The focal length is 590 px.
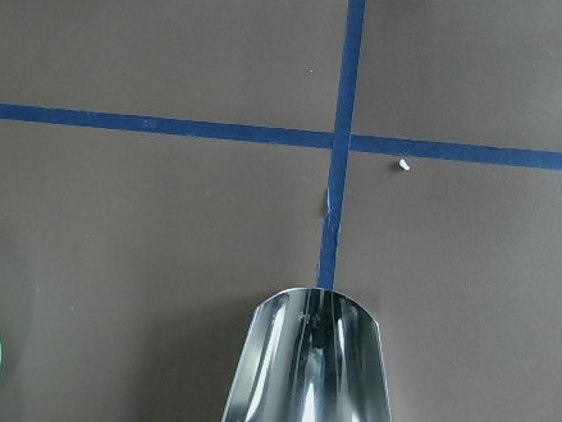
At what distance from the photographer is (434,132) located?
354 mm

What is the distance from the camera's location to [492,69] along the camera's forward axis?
352 millimetres

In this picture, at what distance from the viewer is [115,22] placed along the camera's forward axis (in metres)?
0.376

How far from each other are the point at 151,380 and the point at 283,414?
0.297 ft

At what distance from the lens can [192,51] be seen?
371mm

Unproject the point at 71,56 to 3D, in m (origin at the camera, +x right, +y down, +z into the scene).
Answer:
(-0.135, -0.100, 0.378)

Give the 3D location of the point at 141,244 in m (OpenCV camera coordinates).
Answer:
(-0.088, 0.021, 0.369)

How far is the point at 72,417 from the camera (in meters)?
0.370

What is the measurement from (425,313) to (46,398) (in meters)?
0.242

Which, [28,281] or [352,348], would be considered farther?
[28,281]

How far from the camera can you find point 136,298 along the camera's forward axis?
1.209 ft

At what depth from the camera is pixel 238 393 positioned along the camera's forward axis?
33.1 centimetres

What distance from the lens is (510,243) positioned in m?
0.347

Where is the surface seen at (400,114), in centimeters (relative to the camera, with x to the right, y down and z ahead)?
(7.1, -5.8, 35.6)

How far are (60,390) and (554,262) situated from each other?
0.309 meters

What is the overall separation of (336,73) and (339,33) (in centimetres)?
2.5

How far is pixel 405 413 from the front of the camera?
350mm

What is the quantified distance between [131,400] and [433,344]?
0.187 metres

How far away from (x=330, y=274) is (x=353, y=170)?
64mm

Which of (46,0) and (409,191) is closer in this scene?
(409,191)

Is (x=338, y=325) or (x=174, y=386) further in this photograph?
(x=174, y=386)
